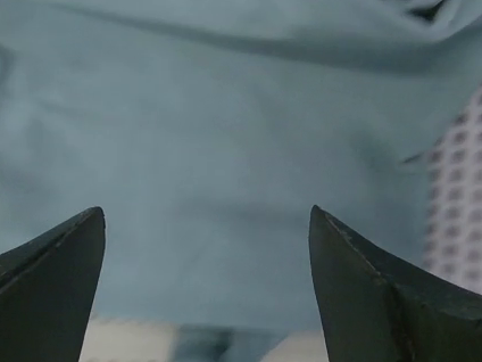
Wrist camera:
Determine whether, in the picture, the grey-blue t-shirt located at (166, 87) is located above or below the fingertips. In the picture, the grey-blue t-shirt located at (166, 87) is above the fingertips.
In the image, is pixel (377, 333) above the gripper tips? No.
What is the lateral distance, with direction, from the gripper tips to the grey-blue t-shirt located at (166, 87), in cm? 2.6 cm left, more or less.
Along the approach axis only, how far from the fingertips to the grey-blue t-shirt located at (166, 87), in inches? About 4.5 in.
